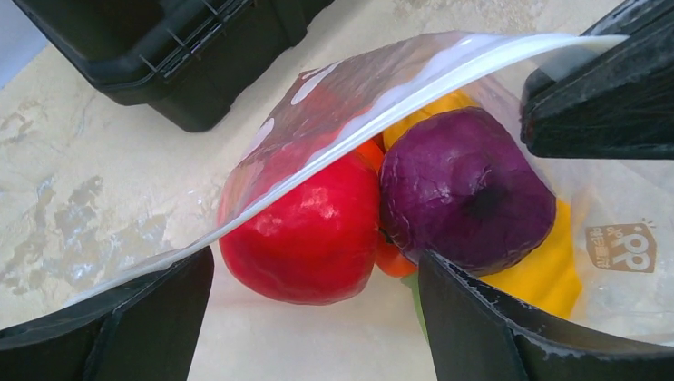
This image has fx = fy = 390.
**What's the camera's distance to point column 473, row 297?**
About 9.6 cm from the camera.

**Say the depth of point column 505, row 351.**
Close to 7.4 cm.

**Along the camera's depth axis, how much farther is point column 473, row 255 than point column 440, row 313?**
3.7 cm.

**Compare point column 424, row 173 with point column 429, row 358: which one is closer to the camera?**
Looks like point column 424, row 173.

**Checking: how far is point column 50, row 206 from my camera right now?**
37.1 cm, roughly.

